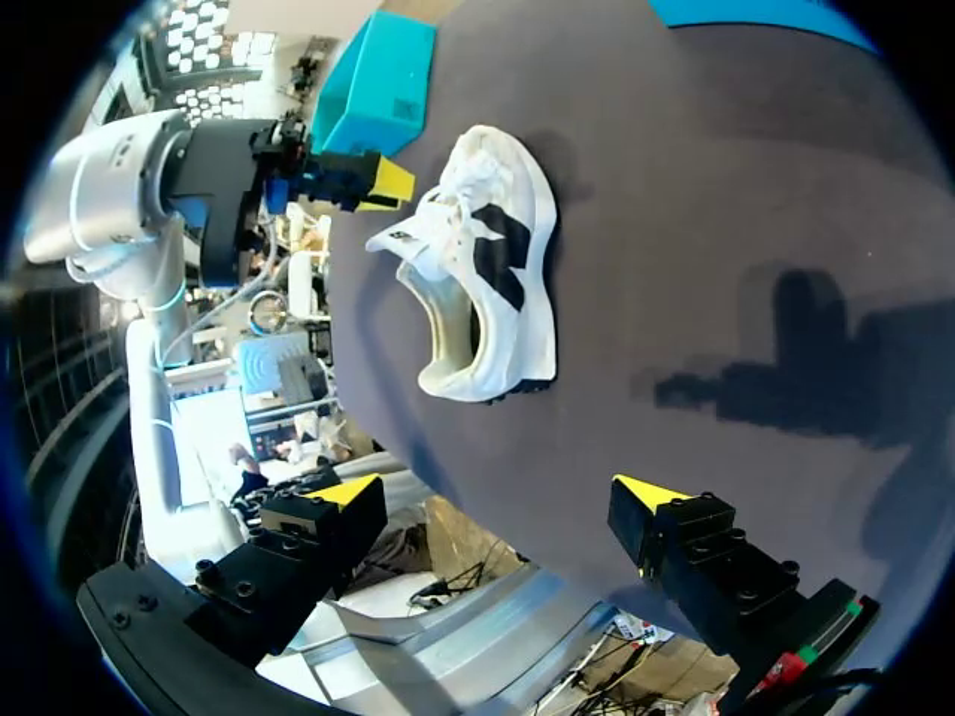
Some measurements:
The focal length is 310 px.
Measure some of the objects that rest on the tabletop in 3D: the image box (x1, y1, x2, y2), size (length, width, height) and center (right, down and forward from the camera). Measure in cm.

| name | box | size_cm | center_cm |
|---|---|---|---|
| white sneaker | [367, 125, 557, 403] | [25.9, 8.9, 12.6] | [0.2, -9.8, 27.0] |

